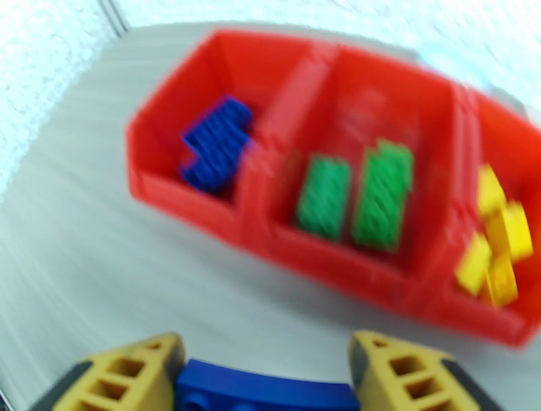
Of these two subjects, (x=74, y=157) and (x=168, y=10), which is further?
(x=168, y=10)

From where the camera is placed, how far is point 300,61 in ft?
0.752

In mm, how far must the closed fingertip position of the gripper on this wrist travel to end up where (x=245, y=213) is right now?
99

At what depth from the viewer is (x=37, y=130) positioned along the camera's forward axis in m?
0.407

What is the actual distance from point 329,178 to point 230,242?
0.088 meters

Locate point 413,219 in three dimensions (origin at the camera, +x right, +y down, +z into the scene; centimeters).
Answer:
(11.7, 1.0, 20.7)

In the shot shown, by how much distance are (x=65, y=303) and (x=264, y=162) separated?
256 millimetres

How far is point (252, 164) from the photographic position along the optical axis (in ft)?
0.531

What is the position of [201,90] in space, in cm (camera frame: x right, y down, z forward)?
(-6.4, -11.2, 25.2)

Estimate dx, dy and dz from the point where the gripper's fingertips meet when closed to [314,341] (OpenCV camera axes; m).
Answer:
(0.031, 0.048, 0.097)

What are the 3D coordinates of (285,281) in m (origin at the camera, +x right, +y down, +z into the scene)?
(0.013, 0.056, 0.209)

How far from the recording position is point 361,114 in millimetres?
253

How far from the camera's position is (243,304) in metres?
0.206

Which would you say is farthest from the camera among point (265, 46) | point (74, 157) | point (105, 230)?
point (74, 157)

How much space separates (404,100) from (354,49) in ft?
0.205

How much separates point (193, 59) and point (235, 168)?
10.9 centimetres

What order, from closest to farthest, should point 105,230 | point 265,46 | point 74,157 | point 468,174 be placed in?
point 468,174
point 265,46
point 105,230
point 74,157

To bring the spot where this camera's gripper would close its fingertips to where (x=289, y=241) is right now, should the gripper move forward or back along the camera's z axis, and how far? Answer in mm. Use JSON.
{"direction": "forward", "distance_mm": 85}

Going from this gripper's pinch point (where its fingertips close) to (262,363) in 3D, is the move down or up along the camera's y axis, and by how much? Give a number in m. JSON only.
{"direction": "down", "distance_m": 0.066}

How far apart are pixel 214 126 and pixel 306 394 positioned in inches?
9.16

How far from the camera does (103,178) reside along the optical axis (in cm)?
28.1

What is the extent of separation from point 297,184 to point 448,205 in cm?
11.0

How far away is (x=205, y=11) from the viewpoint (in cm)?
40.4

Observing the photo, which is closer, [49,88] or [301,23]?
[301,23]

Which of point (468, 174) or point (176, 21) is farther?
point (176, 21)

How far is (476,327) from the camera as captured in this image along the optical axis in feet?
0.448

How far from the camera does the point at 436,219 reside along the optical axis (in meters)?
0.152
